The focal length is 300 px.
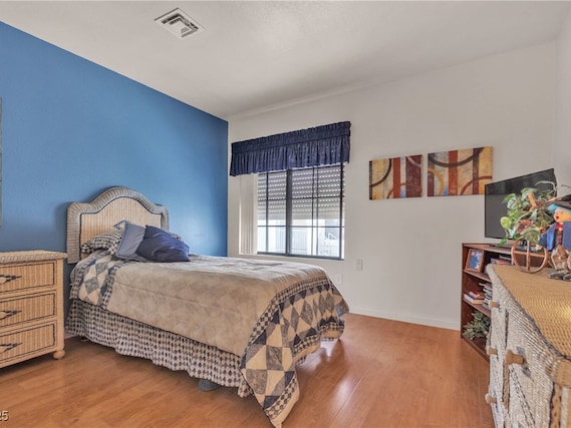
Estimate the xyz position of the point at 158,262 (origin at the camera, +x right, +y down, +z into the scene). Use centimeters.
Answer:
(-107, 40, 247)

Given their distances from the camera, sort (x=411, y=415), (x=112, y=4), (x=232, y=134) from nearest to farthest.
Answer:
(x=411, y=415)
(x=112, y=4)
(x=232, y=134)

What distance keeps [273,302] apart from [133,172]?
2.33 meters

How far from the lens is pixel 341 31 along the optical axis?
235 cm

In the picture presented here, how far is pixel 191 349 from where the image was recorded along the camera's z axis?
1843 mm

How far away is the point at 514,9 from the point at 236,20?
196 cm

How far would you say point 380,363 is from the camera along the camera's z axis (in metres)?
2.18

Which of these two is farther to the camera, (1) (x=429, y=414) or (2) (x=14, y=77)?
(2) (x=14, y=77)

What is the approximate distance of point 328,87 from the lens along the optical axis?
3.36 meters

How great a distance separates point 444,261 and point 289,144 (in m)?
2.16

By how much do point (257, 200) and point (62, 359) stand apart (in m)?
2.74

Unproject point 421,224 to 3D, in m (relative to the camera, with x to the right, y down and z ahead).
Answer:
(1.36, 0.10, 3.07)

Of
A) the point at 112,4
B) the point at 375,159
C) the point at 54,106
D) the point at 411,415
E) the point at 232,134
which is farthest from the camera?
the point at 232,134

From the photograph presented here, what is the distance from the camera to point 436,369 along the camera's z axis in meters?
2.10

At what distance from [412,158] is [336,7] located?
1636 mm

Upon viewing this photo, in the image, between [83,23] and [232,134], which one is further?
[232,134]

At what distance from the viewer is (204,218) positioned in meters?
3.98

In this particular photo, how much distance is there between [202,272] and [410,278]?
217 centimetres

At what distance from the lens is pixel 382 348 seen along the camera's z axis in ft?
8.01

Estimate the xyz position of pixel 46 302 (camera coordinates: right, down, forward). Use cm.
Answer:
(-168, 62, 204)

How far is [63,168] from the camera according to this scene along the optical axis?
254 centimetres

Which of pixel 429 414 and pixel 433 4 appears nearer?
pixel 429 414

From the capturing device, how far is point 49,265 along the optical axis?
6.76 ft
